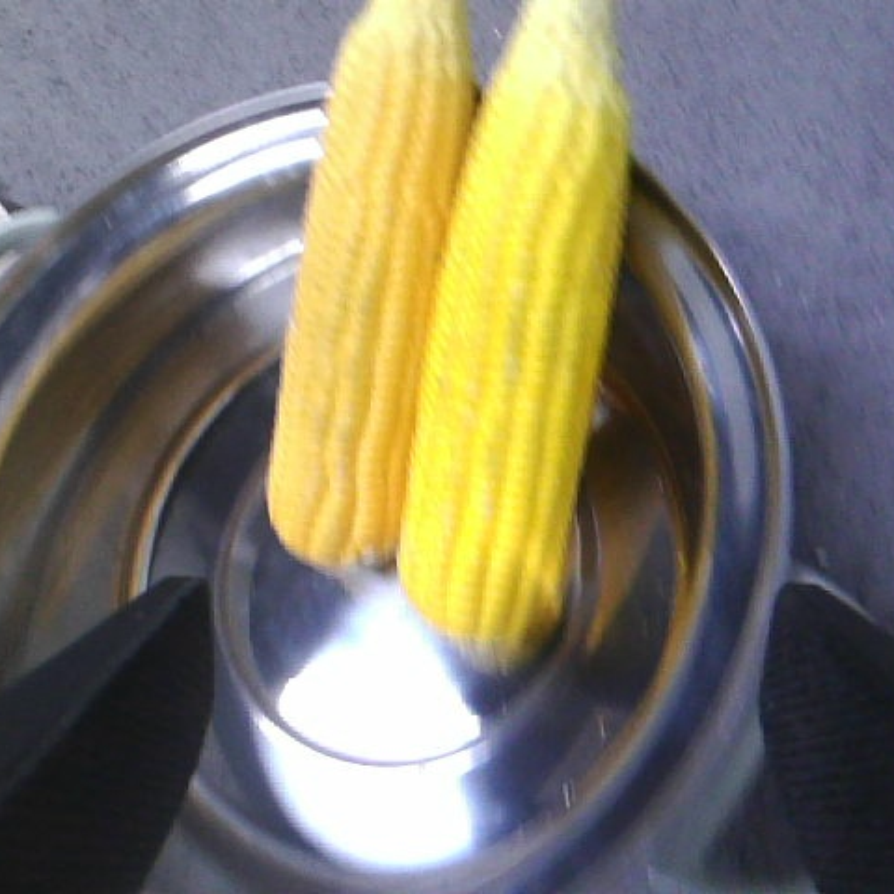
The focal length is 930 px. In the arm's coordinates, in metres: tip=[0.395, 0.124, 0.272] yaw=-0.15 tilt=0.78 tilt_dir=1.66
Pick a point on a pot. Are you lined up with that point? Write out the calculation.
Pot: at (84, 466)
Going straight down, the gripper lands at: (628, 747)
Error right in the image ~ -0.163 m
Error up in the image ~ 0.081 m
Image right, in the arm's axes = (cos(yaw), sin(yaw)) = (cos(-0.15), sin(-0.15)) = (0.989, -0.149)
Image up, in the arm's axes = (-sin(yaw), cos(yaw)) = (0.149, 0.989)
Move = error right * image right + error up * image up = -0.163 * (0.989, -0.149) + 0.081 * (0.149, 0.989) = (-0.149, 0.104) m
Target = tip + move = (0.395, 0.124) + (-0.149, 0.104) = (0.246, 0.228) m
Distance to move = sqrt((-0.149)**2 + 0.104**2) = 0.182 m
Lined up (within 0.02 m)? 0.182 >= 0.02, so no
